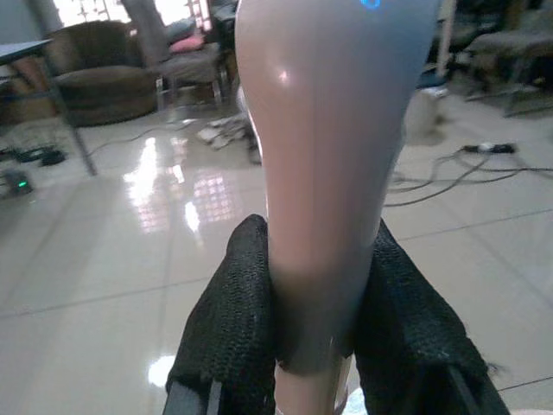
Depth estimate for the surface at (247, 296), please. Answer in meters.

0.063 meters

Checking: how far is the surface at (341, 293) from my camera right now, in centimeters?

6.5 centimeters

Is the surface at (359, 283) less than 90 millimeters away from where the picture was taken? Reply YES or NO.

YES

